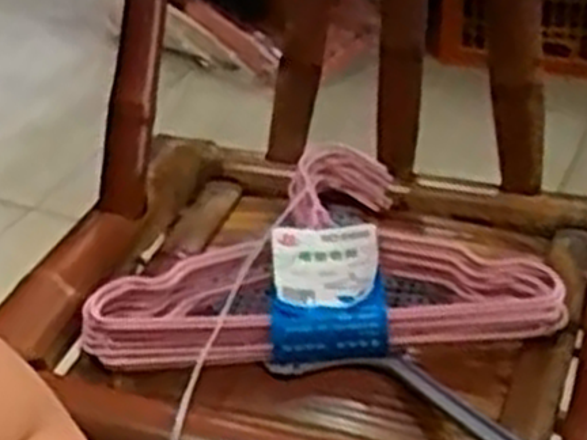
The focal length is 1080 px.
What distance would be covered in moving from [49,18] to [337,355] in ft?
4.265

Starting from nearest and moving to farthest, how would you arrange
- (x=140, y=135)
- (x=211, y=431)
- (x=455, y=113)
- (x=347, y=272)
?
(x=211, y=431), (x=347, y=272), (x=140, y=135), (x=455, y=113)

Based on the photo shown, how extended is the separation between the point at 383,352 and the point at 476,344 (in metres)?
0.055

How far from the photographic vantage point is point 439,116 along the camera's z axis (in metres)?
1.524

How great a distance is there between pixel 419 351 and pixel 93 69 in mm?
1174

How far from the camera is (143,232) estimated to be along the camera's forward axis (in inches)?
30.42

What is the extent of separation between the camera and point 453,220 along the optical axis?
0.772m

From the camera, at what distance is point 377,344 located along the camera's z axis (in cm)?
65.2

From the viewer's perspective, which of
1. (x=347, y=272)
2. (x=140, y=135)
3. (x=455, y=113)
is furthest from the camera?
(x=455, y=113)

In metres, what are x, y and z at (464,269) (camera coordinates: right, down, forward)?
(0.108, 0.031, 0.691)

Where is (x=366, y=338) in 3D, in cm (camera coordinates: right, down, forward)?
(4.3, 7.1, 65.2)

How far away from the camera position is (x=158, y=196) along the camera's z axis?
788 millimetres

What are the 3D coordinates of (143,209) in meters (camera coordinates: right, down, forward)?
(-0.109, -0.008, 0.776)

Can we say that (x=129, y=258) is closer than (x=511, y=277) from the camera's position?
No

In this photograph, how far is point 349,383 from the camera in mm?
646

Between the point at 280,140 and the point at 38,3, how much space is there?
1.146 meters

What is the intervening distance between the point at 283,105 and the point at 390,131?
8.6 cm

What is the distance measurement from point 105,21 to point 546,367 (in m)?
1.249

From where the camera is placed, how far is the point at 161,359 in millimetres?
659

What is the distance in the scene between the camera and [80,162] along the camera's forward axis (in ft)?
5.426

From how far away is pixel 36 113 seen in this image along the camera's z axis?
1726mm

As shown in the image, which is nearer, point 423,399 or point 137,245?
point 423,399
